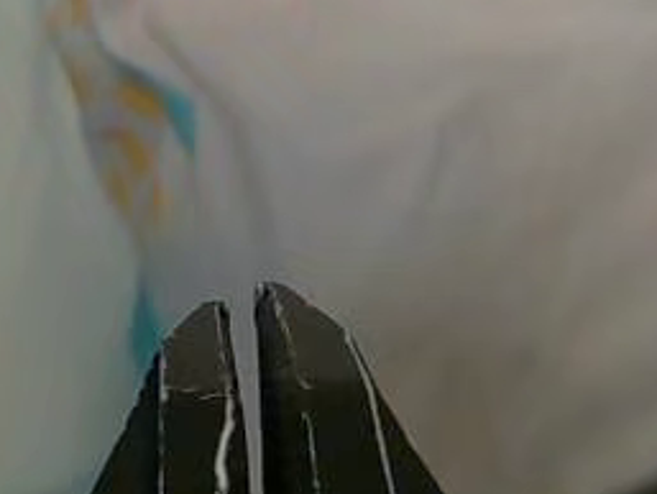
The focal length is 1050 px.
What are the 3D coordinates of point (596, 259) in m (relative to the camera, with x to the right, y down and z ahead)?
(0.048, 0.002, 0.202)

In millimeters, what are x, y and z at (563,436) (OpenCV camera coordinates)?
(44, 36, 211)

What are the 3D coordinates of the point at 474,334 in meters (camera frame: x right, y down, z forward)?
(0.027, 0.016, 0.206)

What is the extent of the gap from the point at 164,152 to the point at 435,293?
0.06m

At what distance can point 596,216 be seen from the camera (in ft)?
0.66

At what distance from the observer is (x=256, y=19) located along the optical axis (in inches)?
8.20

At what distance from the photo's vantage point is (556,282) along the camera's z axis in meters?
0.20

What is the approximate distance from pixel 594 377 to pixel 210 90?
92 millimetres

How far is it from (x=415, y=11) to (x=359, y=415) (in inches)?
5.02

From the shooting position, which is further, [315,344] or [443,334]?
[443,334]

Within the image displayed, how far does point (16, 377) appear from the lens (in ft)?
1.36

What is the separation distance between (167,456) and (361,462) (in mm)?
15

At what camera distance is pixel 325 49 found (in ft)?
0.67

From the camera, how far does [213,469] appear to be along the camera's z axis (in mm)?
83

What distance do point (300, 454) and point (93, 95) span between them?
138 mm

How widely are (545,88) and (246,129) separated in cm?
5.7

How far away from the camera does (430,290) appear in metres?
0.20

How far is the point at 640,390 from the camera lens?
20.6 centimetres

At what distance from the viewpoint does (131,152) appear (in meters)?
0.20
